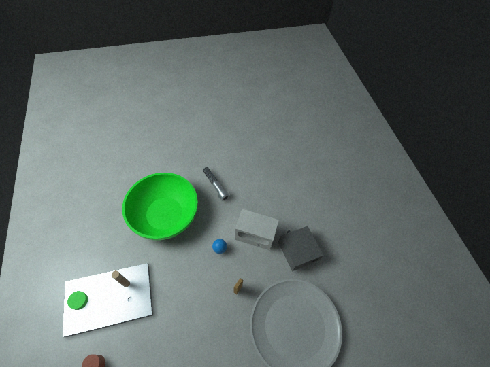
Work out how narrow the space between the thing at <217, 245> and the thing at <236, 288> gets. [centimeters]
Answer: Around 6.9 cm
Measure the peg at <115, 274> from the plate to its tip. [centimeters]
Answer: Around 6.9 cm
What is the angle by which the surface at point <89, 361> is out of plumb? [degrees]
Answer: Around 90 deg
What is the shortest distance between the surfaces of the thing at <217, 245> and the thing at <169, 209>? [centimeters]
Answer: Around 6.1 cm
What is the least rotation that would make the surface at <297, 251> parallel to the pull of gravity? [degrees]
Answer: Around 90 deg
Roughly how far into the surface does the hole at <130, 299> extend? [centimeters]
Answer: Around 0.4 cm
